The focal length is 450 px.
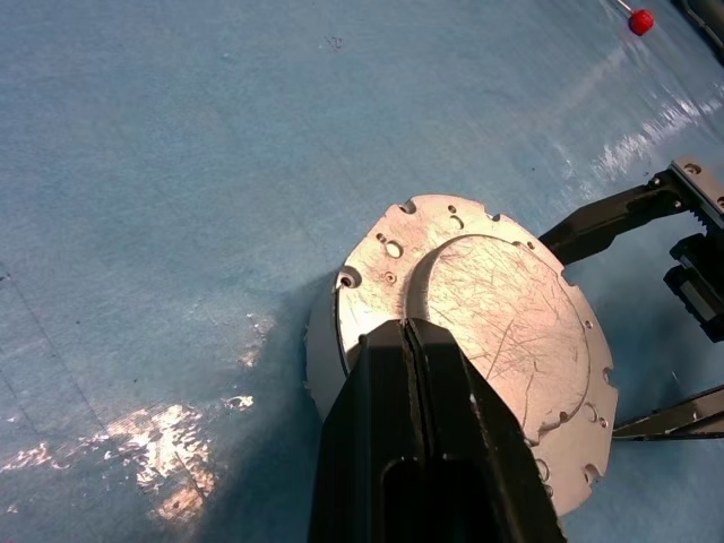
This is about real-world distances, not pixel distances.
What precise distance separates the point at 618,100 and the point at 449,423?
1.332 feet

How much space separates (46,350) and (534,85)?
0.32m

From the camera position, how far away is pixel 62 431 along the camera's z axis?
10.1 cm

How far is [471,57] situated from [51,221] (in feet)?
0.82

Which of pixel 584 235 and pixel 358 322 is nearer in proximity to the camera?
pixel 358 322

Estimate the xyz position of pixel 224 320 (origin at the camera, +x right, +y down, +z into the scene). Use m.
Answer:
(-0.041, 0.013, 0.130)

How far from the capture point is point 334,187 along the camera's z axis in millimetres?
175

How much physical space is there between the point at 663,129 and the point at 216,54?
0.40 metres

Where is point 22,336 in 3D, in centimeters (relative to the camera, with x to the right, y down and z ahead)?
(-8.3, 1.4, 10.5)

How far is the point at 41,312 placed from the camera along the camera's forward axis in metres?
0.11

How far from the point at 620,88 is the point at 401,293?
0.39m

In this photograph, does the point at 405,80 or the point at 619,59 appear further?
the point at 619,59

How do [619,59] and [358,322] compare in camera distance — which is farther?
[619,59]

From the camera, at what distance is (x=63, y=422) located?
0.10 meters

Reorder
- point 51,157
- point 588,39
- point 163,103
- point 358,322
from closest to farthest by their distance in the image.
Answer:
point 358,322 < point 51,157 < point 163,103 < point 588,39

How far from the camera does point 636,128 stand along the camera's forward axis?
1.200 ft

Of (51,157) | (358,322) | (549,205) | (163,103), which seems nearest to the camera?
(358,322)

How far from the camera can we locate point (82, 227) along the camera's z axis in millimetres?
123

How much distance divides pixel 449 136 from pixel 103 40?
0.16m

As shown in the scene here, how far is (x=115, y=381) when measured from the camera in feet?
0.36

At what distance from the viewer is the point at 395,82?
22.6 cm

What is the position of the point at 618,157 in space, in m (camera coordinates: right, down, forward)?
(0.186, -0.089, 0.323)

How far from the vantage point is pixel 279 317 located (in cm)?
13.9
